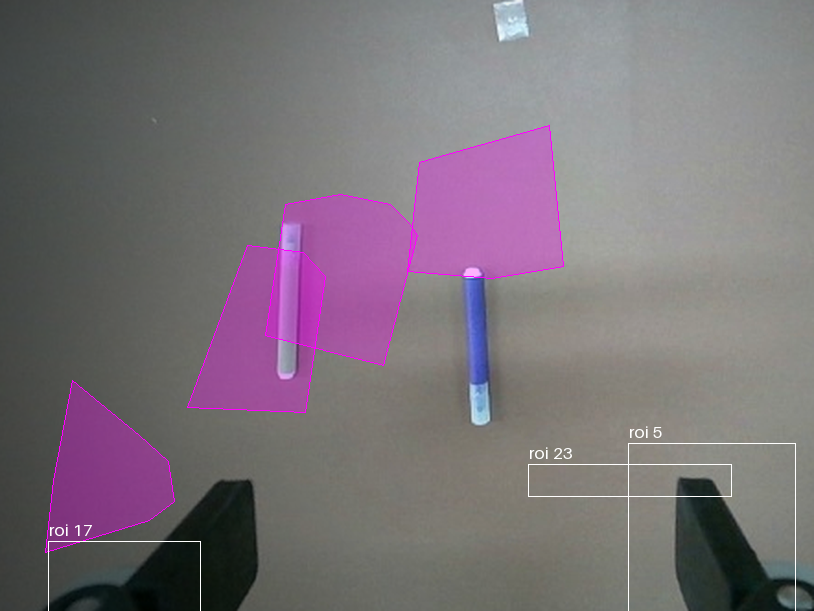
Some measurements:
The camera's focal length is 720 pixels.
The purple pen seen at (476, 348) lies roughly 428 mm from the fingertips.
